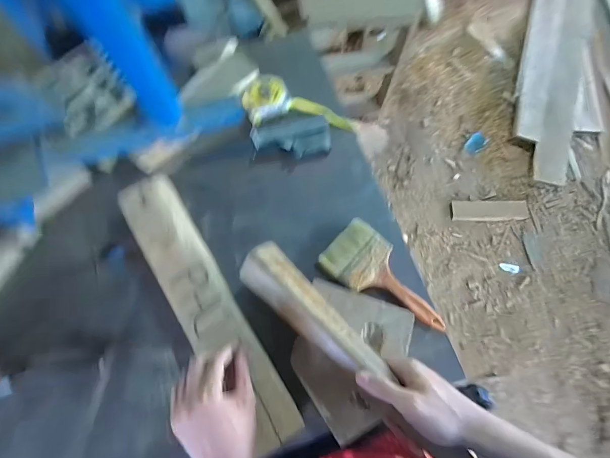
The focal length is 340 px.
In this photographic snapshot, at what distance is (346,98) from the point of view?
1.450m

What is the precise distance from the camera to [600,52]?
5.065 feet

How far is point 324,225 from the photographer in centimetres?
52.0

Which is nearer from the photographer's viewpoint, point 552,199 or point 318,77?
point 318,77

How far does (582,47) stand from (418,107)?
836 mm

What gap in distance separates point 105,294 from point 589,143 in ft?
6.047

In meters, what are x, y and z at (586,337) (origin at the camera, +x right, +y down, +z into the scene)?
(1.000, 0.387, 1.209)

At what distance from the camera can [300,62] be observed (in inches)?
24.38

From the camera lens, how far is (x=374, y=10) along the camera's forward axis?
4.059ft

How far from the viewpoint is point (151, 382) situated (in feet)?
1.488

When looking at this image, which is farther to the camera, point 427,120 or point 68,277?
point 427,120

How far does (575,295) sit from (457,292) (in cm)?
44.4

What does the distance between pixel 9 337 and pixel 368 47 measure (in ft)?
4.849

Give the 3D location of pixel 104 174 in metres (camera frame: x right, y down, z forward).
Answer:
(-0.320, -0.087, 0.543)

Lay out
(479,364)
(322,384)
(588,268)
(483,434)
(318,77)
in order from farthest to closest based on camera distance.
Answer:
(588,268) → (479,364) → (318,77) → (322,384) → (483,434)

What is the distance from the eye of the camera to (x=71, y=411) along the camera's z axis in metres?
0.437

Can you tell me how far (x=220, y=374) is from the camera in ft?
1.244

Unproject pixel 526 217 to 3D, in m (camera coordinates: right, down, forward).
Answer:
(0.877, -0.047, 1.346)

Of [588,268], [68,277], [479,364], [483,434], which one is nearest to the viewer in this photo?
[483,434]

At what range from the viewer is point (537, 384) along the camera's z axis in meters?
1.129

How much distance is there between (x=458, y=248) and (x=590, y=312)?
19.87 inches

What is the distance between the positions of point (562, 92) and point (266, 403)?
1714mm

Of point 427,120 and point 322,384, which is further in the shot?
point 427,120
